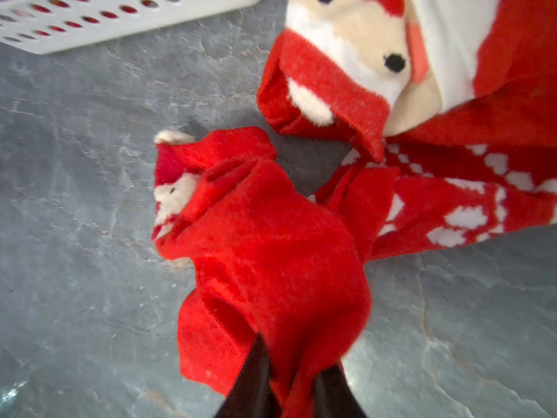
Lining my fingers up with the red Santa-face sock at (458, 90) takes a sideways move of 57 mm right.
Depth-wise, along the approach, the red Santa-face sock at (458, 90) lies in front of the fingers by 24 mm.
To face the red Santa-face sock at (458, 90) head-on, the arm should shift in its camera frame up.
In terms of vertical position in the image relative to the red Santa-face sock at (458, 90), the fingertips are further down.
